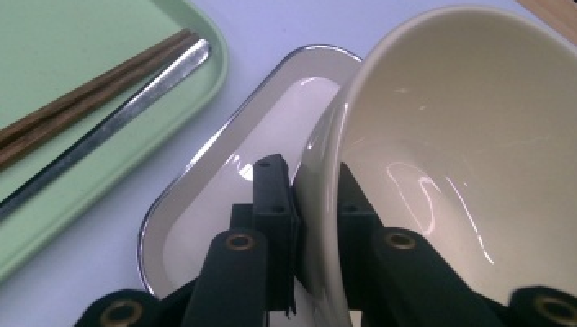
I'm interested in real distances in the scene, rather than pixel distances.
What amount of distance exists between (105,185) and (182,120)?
42mm

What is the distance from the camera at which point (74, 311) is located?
0.127 m

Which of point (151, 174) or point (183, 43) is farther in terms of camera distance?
point (183, 43)

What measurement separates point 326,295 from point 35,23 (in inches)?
7.04

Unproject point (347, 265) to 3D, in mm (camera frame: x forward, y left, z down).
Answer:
(77, -12, 22)

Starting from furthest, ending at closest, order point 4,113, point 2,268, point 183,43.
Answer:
point 183,43
point 4,113
point 2,268

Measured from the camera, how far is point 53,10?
0.164 m

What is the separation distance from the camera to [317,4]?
0.725 feet

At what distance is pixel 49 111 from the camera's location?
14.3 centimetres

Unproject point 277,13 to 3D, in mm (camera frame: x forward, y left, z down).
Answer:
(209, 7, -88)

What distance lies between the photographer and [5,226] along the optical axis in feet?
0.419

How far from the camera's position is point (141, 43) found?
0.172m

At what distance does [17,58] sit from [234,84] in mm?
99

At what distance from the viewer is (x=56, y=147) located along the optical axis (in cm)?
14.3

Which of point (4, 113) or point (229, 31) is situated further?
point (229, 31)

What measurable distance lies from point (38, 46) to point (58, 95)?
0.091ft

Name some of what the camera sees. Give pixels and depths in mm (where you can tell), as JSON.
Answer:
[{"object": "cream bowl", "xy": [484, 154]}, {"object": "little metal-rimmed dish", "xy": [247, 154], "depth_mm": 169}]

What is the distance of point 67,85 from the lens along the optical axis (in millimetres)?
153
